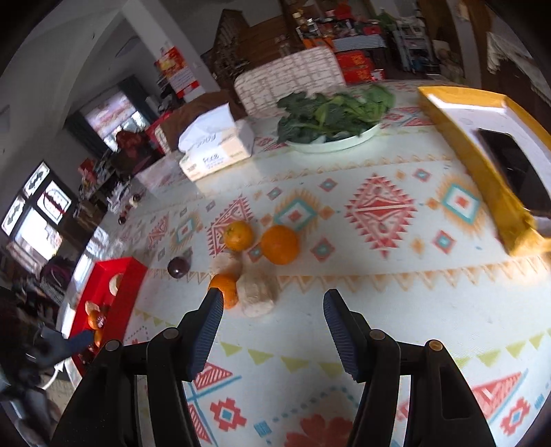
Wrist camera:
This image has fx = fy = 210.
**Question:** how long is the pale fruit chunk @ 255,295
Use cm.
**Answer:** 3.8 cm

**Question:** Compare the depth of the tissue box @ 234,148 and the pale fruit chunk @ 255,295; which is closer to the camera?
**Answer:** the pale fruit chunk

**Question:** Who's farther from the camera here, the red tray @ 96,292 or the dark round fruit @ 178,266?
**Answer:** the red tray

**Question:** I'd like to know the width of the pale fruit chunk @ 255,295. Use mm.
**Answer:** 27 mm

